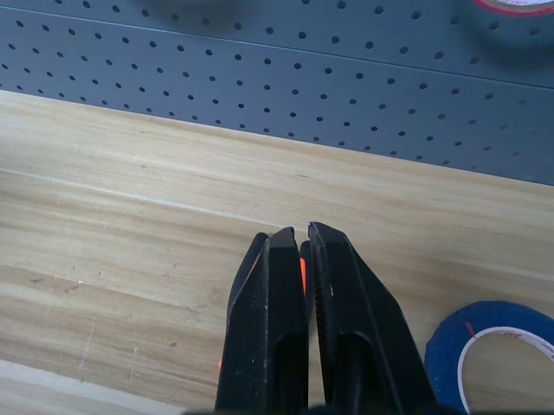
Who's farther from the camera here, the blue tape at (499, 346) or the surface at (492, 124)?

In this photo, of the blue tape at (499, 346) and the surface at (492, 124), the more distant one is the surface at (492, 124).

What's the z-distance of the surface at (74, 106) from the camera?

The range from the camera to the surface at (74, 106) is 0.340 m.

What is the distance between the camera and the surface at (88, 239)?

Looking through the camera, the surface at (88, 239) is about 0.259 m away.

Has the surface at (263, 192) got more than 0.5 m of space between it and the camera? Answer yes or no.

no

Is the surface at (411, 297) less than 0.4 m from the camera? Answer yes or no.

yes

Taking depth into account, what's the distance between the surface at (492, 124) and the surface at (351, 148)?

The real-world distance between the surface at (492, 124) and the surface at (351, 148) is approximately 0.116 m.

